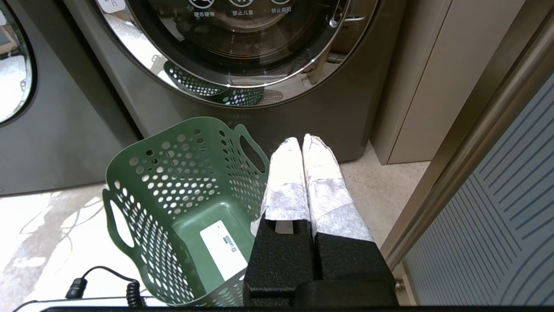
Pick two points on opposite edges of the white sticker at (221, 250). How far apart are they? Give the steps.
Actual size ≈ 6.8 cm
Opposite edges: (211, 256), (235, 243)
Size in pixels = √((235 − 211)² + (256 − 243)²) = 27 px
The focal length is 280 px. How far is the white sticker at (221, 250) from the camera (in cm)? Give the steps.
Distance from the camera = focal length × actual size ÷ size in pixels = 280 × 6.8 ÷ 27 = 70.5 cm
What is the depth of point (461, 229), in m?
0.390
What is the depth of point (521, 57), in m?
0.257
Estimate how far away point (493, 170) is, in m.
0.319
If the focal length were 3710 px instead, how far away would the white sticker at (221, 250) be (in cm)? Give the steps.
Distance from the camera = focal length × actual size ÷ size in pixels = 3710 × 6.8 ÷ 27 = 934.4 cm
